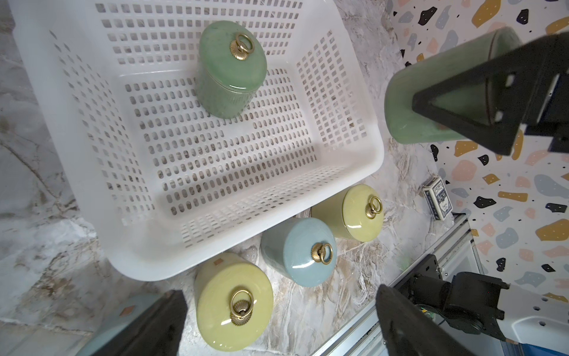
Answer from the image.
proximity winner the point at (299, 179) vs the box at (438, 198)	the point at (299, 179)
proximity winner the point at (403, 130) vs the point at (457, 285)	the point at (403, 130)
proximity winner the point at (295, 212) vs the point at (436, 50)	the point at (295, 212)
proximity winner the point at (231, 234) vs the point at (373, 286)	the point at (231, 234)
3D distance between the point at (436, 50) and the box at (438, 198)	38 centimetres
